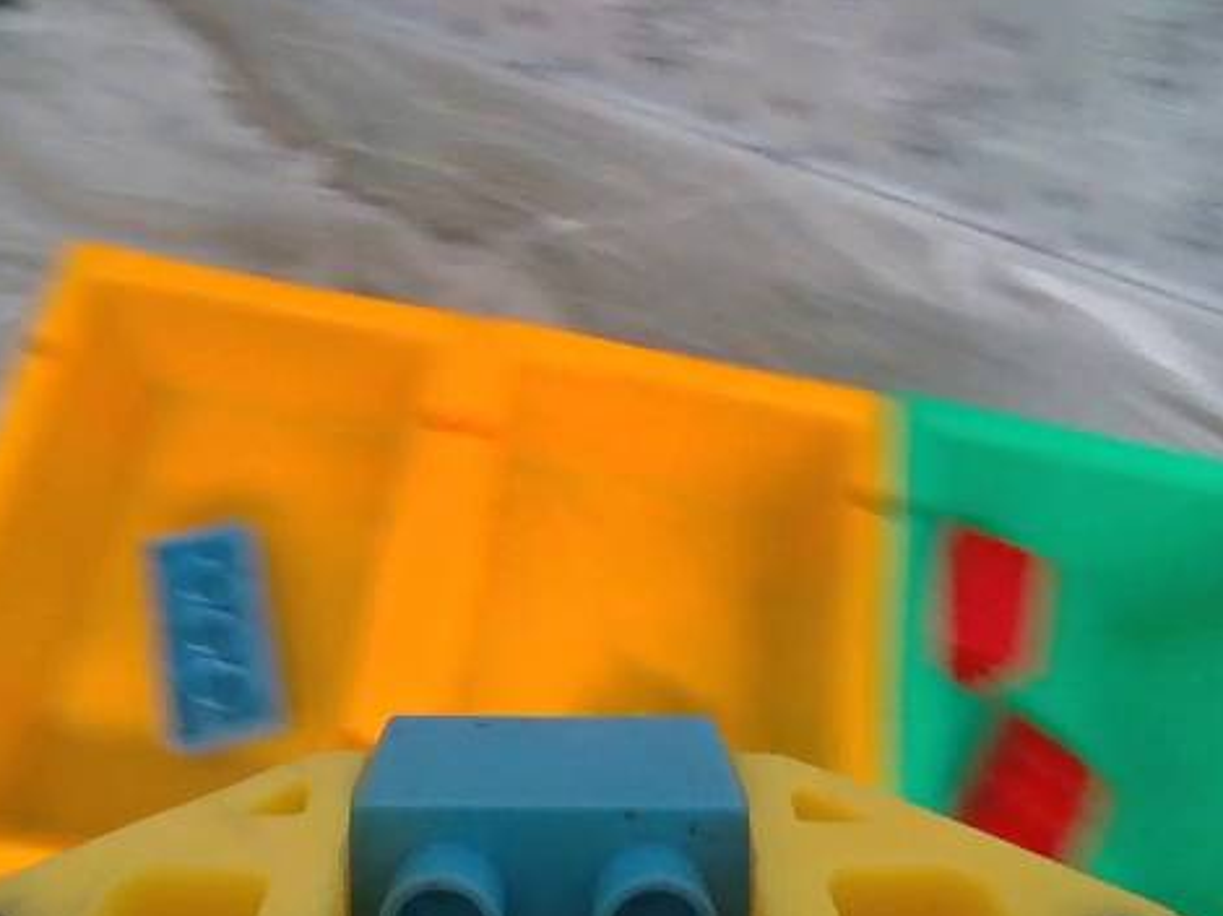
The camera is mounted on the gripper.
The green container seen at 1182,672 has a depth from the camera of 12 in.
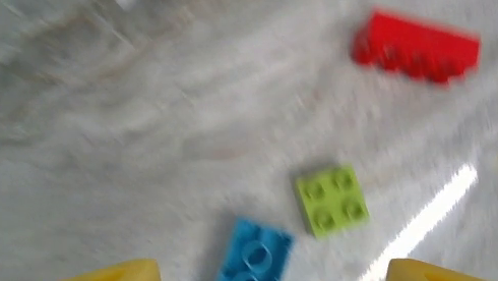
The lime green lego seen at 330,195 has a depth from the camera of 8 in.
